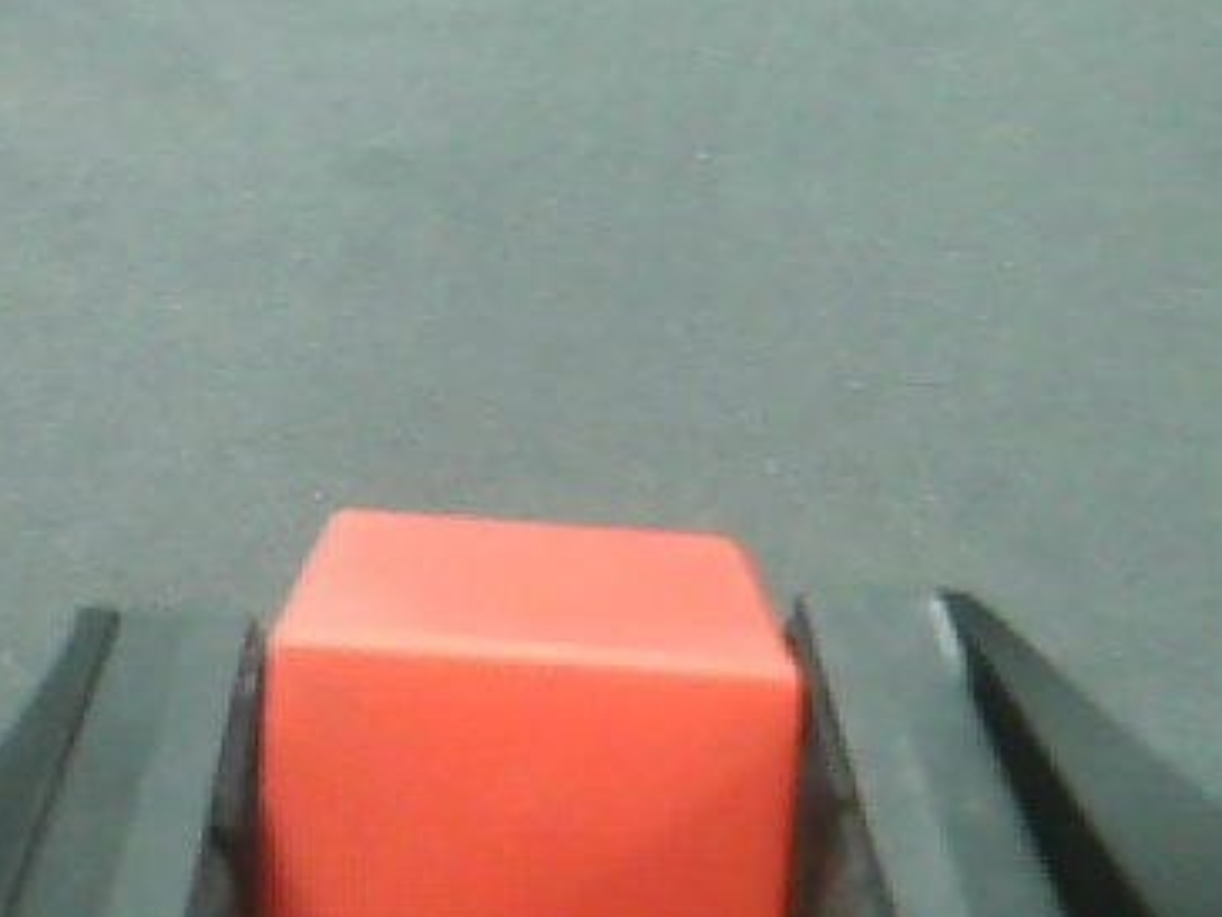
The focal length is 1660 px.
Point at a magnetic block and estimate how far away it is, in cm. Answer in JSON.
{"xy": [538, 727], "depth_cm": 10.4}
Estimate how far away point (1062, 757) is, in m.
0.092
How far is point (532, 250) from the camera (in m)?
0.625
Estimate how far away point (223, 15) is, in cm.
82.2
